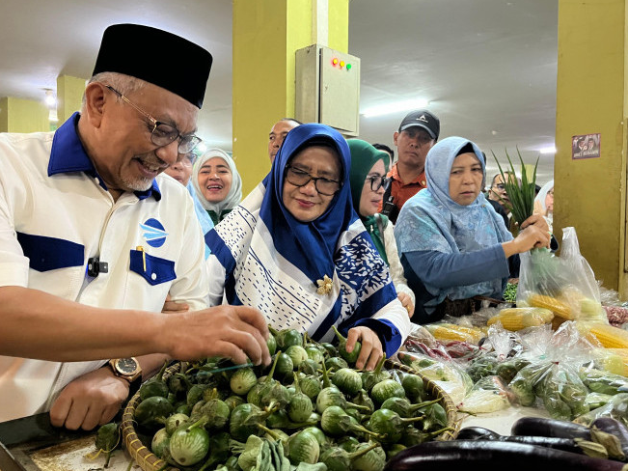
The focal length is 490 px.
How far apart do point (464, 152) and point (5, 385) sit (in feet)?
9.28

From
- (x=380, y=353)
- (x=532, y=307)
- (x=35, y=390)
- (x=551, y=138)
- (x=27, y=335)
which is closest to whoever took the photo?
(x=27, y=335)

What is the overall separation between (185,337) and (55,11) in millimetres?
7548

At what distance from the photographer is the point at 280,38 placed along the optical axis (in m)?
4.20

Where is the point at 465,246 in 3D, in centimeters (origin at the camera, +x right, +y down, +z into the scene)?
(100, 7, 325)

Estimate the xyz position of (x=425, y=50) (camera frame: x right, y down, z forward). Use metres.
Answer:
(1.79, -2.96, 7.90)

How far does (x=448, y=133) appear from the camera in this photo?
14.5 metres

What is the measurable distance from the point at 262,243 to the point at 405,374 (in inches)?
35.6

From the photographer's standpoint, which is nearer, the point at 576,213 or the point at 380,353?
the point at 380,353

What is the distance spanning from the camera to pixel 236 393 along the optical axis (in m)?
1.22

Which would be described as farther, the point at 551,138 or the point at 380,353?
the point at 551,138

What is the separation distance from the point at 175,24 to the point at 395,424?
7.41 m

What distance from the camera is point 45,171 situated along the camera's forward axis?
1460 mm

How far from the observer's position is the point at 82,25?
750 cm

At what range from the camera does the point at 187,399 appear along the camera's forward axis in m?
1.23

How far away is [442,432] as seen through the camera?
1160mm

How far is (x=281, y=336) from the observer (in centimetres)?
150

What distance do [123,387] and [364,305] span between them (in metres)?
1.09

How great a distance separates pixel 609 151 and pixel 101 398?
4073 mm

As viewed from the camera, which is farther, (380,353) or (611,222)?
(611,222)

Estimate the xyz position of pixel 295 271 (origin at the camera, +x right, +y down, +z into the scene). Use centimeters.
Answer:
(-8, 16, 211)

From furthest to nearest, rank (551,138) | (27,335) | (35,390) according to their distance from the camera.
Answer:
(551,138)
(35,390)
(27,335)

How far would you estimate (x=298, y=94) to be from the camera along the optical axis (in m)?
4.19
